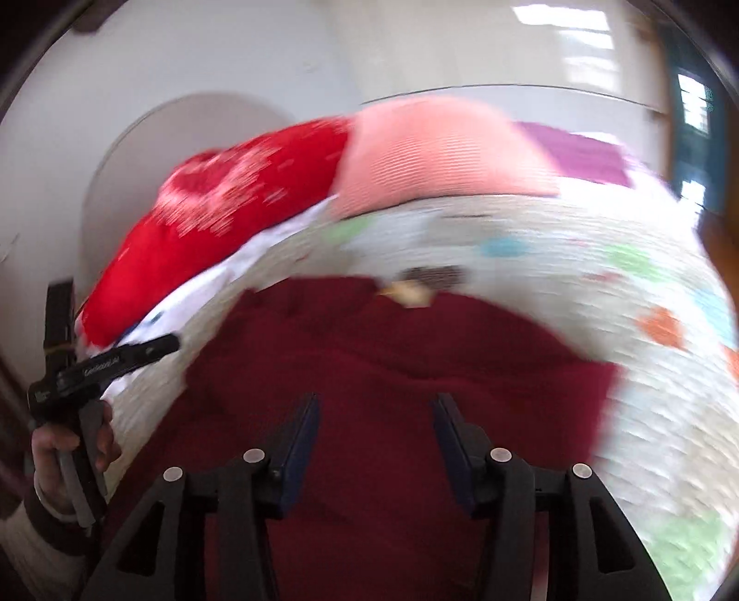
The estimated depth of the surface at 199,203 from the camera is forty-seven centimetres.
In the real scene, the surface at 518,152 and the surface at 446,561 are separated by fifty-one centimetres, point to point.
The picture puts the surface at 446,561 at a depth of eleven centimetres.
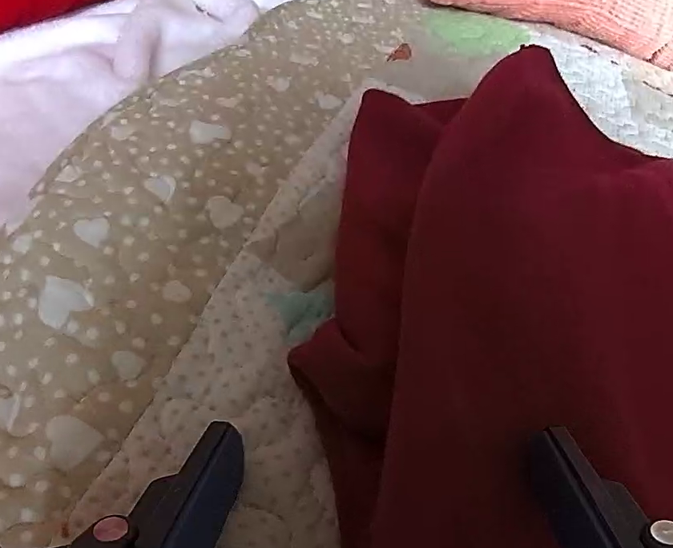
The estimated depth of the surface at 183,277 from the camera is fifteen centimetres.
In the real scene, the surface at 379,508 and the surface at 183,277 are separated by nine centimetres, point to point.
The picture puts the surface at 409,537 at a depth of nine centimetres.
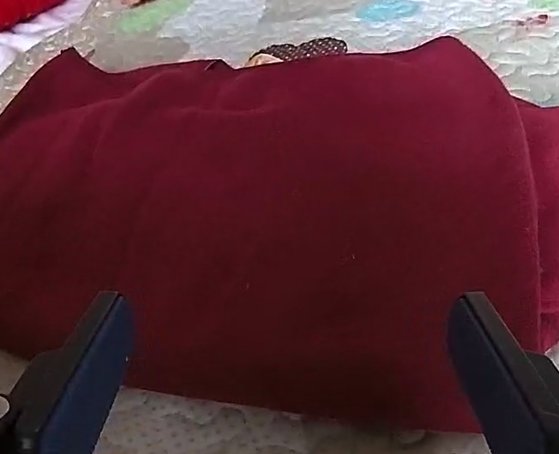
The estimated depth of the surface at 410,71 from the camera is thirty centimetres.
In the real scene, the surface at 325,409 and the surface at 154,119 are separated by twenty-one centimetres, point to point.
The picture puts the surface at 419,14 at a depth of forty-one centimetres.
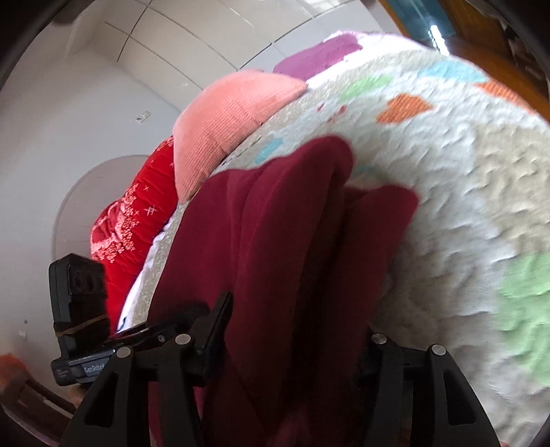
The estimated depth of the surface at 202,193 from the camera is twenty-one centimetres.
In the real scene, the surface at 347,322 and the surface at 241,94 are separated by forty-eight centimetres, point to point.
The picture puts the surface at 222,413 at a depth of seven centimetres.
